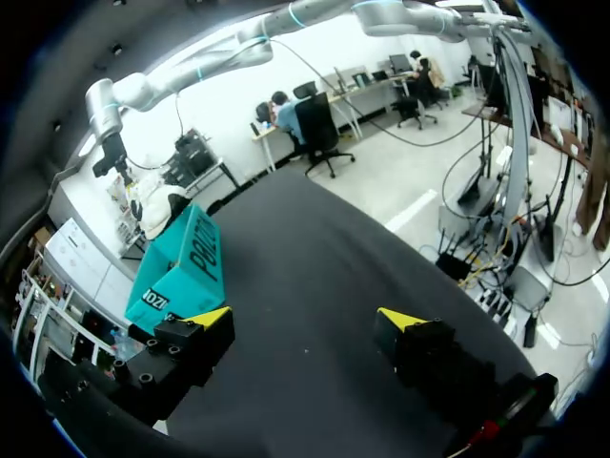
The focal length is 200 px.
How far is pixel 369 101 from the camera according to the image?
3138mm

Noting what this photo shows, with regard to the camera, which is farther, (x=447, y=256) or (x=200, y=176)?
(x=200, y=176)

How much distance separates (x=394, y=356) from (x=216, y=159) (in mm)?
2952

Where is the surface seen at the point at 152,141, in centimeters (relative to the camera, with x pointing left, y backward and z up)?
(232.8, -217.7, 141.3)

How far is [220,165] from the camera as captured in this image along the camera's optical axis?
95.47 inches

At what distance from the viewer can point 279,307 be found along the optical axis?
378mm

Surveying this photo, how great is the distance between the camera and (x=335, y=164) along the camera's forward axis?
2486 millimetres

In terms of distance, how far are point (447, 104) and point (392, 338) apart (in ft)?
15.66

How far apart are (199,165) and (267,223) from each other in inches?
93.31

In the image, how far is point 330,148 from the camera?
2.15 meters

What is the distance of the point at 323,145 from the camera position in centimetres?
209.7

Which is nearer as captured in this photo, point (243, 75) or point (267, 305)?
point (267, 305)

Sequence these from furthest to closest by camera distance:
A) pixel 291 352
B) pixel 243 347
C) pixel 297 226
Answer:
pixel 297 226
pixel 243 347
pixel 291 352

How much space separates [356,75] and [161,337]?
3.59 m

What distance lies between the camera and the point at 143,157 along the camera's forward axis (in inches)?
87.52

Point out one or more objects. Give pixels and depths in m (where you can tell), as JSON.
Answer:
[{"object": "shoebox", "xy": [180, 267], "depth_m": 0.365}, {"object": "sneaker", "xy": [160, 212]}]

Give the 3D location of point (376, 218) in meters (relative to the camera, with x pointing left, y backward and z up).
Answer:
(-0.561, -1.528, 0.128)

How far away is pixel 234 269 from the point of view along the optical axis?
531 mm
